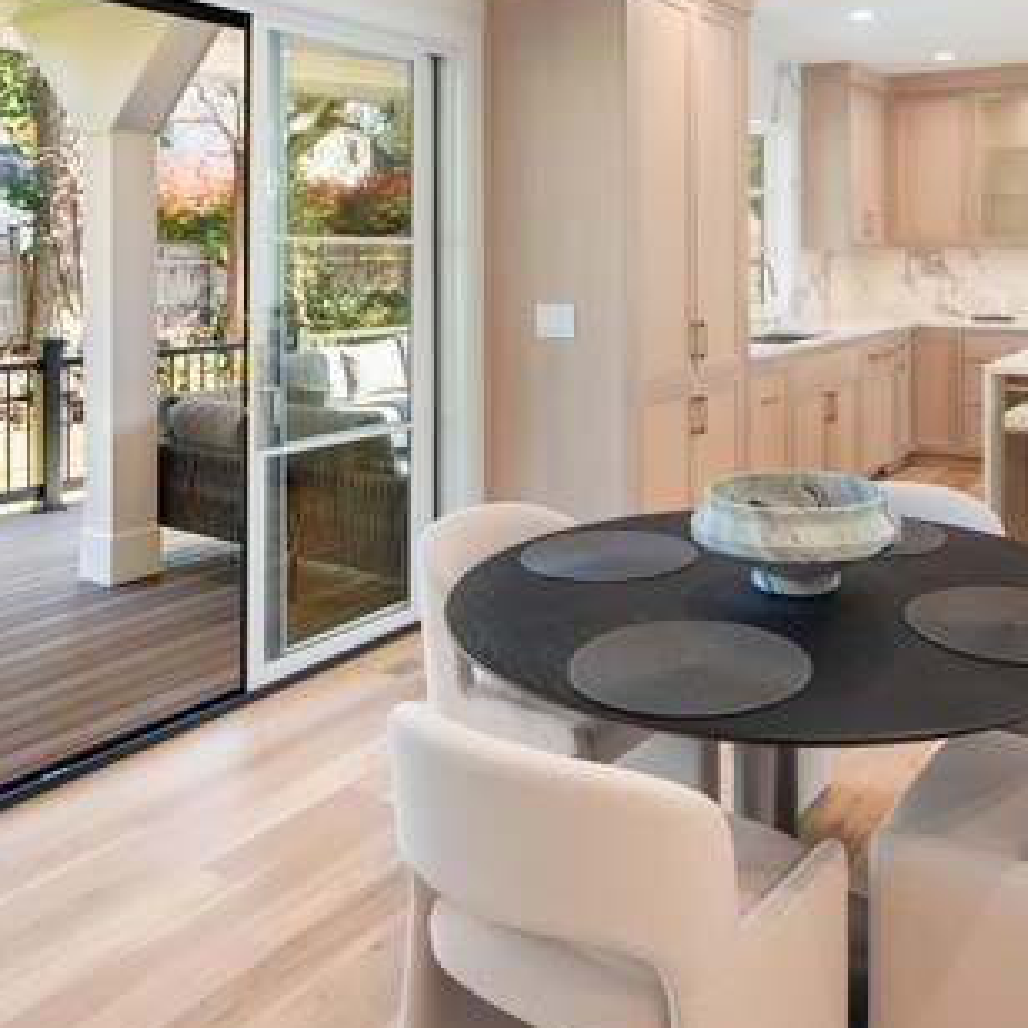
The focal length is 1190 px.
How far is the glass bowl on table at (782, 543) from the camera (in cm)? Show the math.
Edge pixels: (689, 532), (899, 532)
Physical span ≈ 34.3 cm
Apparent span = 899 - 689 = 210 px
Depth = focal length * physical span / apparent span = 1190 * 34.3 / 210 = 194.4 cm
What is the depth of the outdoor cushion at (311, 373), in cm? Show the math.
Edge pixels: (283, 377), (345, 377)
Physical span ≈ 20.5 cm
Apparent span = 345 - 283 = 62 px
Depth = focal length * physical span / apparent span = 1190 * 20.5 / 62 = 393.5 cm
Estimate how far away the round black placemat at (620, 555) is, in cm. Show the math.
Edge pixels: (519, 555), (698, 555)
Physical span ≈ 35.4 cm
Apparent span = 698 - 519 = 179 px
Depth = focal length * physical span / apparent span = 1190 * 35.4 / 179 = 235.3 cm
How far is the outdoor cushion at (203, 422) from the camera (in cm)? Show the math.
Edge pixels: (164, 421), (242, 421)
Physical span ≈ 33.7 cm
Apparent span = 242 - 164 = 78 px
Depth = focal length * physical span / apparent span = 1190 * 33.7 / 78 = 514.1 cm
